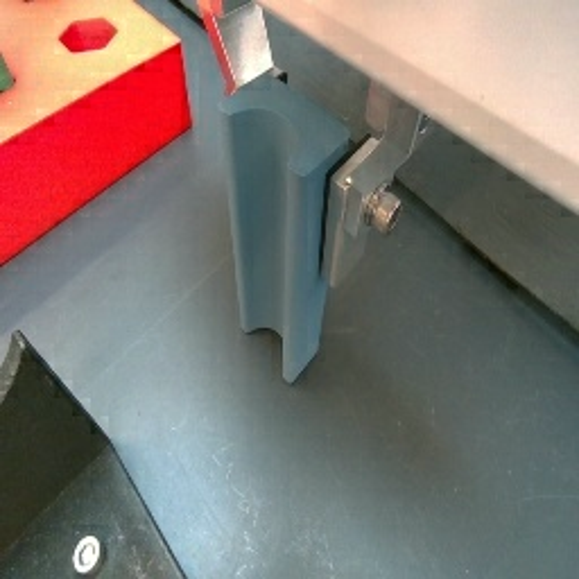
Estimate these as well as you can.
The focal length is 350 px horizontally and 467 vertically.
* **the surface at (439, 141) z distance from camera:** 8.9 inches
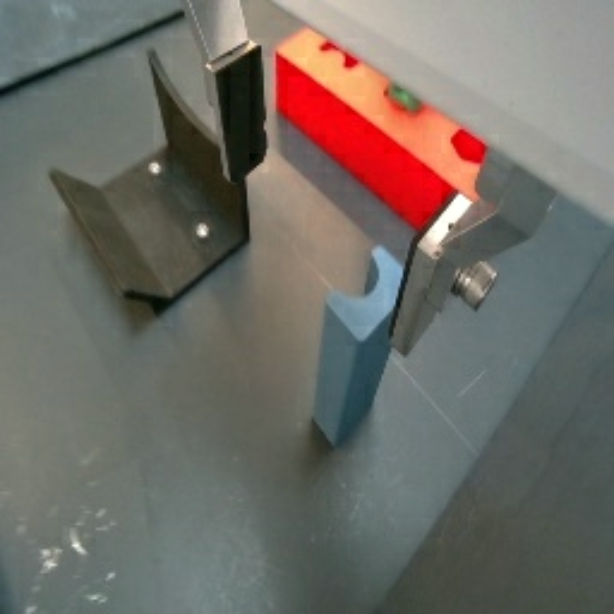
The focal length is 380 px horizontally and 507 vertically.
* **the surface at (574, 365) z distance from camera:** 9.7 inches
